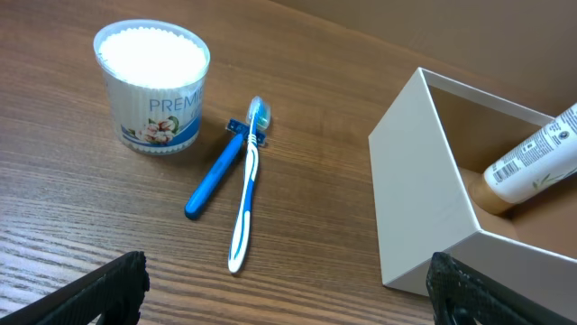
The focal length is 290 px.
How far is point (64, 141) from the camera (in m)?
0.239
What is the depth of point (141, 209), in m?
0.223
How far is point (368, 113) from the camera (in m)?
0.401
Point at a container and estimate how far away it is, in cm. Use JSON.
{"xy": [157, 113], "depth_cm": 22.1}
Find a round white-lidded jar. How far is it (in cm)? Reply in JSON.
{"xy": [153, 57], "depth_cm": 22.0}
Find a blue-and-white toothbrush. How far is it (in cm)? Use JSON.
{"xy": [259, 111], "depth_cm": 30.6}
